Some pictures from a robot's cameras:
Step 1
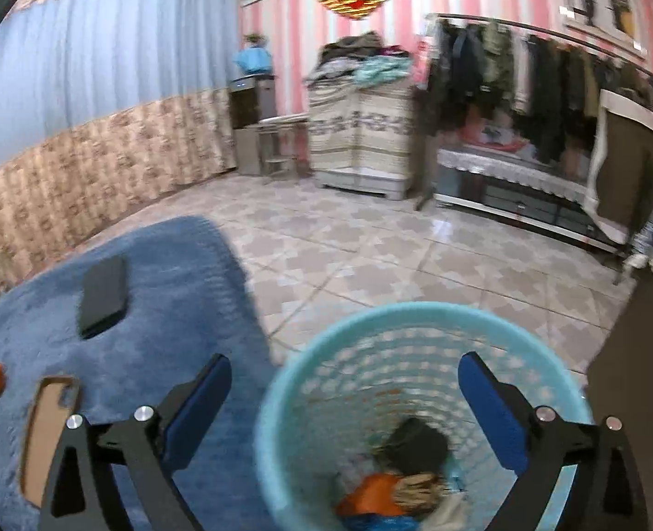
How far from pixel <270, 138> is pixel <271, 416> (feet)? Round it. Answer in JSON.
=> {"answer_ft": 9}
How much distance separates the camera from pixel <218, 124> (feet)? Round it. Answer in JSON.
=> {"answer_ft": 8}
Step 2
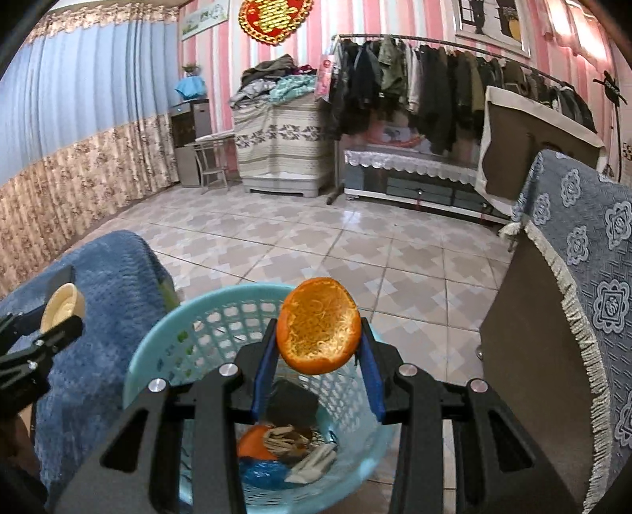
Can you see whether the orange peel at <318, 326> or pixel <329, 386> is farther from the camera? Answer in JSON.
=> {"answer": "pixel <329, 386>"}
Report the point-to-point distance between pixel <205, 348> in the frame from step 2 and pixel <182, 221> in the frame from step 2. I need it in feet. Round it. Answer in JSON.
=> {"answer_ft": 6}
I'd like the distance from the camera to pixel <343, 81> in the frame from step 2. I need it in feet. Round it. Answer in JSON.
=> {"answer_ft": 4}
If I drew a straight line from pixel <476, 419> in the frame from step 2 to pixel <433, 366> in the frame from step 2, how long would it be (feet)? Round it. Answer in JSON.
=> {"answer_ft": 3}
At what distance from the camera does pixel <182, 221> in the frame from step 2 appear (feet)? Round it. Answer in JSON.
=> {"answer_ft": 6}
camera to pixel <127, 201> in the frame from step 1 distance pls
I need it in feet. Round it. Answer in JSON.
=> {"answer_ft": 7}
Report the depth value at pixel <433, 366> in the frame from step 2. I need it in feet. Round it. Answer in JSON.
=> {"answer_ft": 2}
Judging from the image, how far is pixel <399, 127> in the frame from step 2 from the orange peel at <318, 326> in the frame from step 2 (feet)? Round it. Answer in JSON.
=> {"answer_ft": 7}
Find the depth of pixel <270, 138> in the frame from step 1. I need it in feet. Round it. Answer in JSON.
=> {"answer_ft": 8}
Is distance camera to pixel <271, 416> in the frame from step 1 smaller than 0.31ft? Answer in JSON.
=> {"answer": false}
